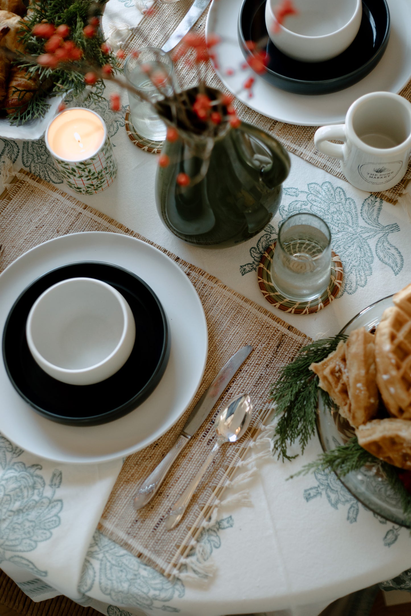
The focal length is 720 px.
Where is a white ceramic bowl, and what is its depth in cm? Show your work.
Pixel: (80, 331)
Endpoints: (26, 335), (134, 326)
Span in pixels = √((134 − 26)² + (335 − 326)²) = 108 px
Actual span ≈ 12.9 cm
Distance from the camera = focal length × actual span ÷ span in pixels = 720 × 12.9 ÷ 108 = 86.0 cm
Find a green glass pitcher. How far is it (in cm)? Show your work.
Pixel: (221, 185)
Endpoints: (162, 218), (284, 150)
Span in pixels = √((284 − 162)² + (218 − 150)²) = 140 px
Actual span ≈ 15.8 cm
Distance from the camera = focal length × actual span ÷ span in pixels = 720 × 15.8 ÷ 140 = 81.3 cm
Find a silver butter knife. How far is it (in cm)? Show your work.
Pixel: (191, 427)
Endpoints: (134, 508), (246, 345)
Span in pixels = √((246 − 134)² + (508 − 345)²) = 198 px
Actual span ≈ 24.0 cm
Distance from the camera = focal length × actual span ÷ span in pixels = 720 × 24.0 ÷ 198 = 87.3 cm
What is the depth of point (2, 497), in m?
0.846
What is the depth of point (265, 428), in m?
0.869
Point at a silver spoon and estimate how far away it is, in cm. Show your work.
Pixel: (225, 434)
Endpoints: (167, 529), (248, 396)
Span in pixels = √((248 − 167)² + (529 − 396)²) = 156 px
Actual span ≈ 18.9 cm
Distance from the camera = focal length × actual span ÷ span in pixels = 720 × 18.9 ÷ 156 = 87.2 cm
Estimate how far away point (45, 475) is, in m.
0.857
